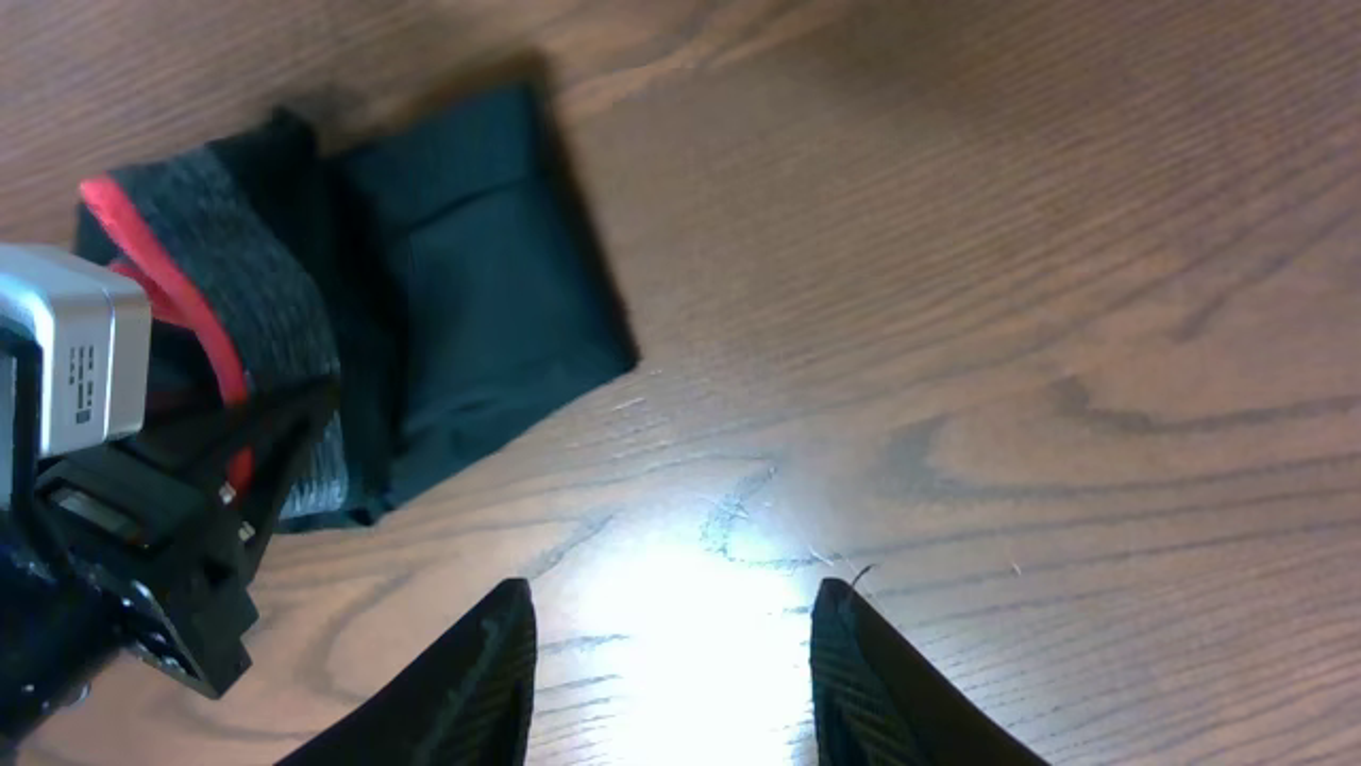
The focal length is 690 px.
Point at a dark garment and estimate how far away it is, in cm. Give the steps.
Location: (432, 230)
Edges: (398, 135), (463, 465)
Apparent span = √((463 - 398)² + (465 - 135)²) = 336 px
Real span ≈ 16.1 cm
Distance = focal length · real span / apparent span = 690 · 16.1 / 336 = 33.1 cm
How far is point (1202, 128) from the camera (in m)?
0.278
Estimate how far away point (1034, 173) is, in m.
0.291
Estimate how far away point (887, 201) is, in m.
0.302
